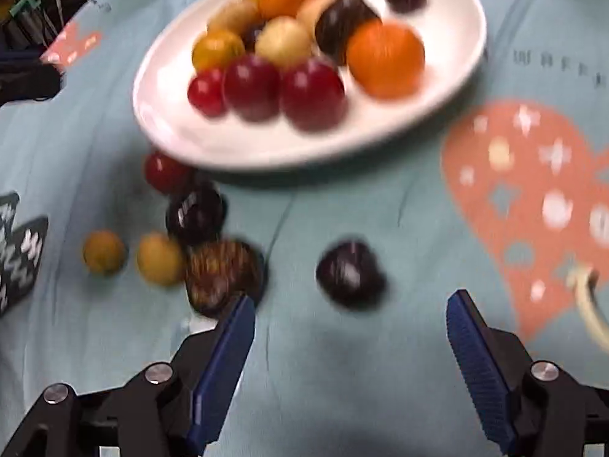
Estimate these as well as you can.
- Measure the width of the dark brown-purple wrinkled round fruit at 349,276 from the image. Report lengths in centimeters.
= 2.6
- Measure the width of the dark glossy plum-like fruit at 311,93 from the image. Report lengths in centimeters.
= 3.6
- Checking: how far is the white plate at 451,26 from my camera right now, in centimeters?
= 23.9
- How far is the dark glossy plum-like fruit at 311,93 from where the picture was taken, in centimeters?
= 19.2
